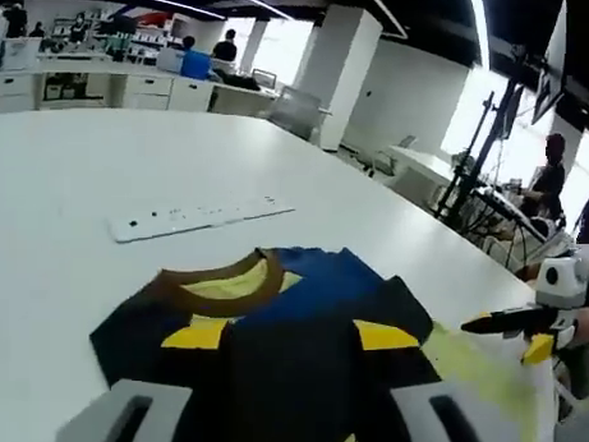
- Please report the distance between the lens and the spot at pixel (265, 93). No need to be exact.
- 253 cm
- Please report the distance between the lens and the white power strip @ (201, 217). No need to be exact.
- 33 cm
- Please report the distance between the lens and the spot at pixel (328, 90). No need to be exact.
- 392 cm
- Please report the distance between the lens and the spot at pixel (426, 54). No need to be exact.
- 388 cm
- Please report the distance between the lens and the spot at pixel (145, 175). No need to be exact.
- 37 cm
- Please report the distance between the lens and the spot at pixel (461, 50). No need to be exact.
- 330 cm
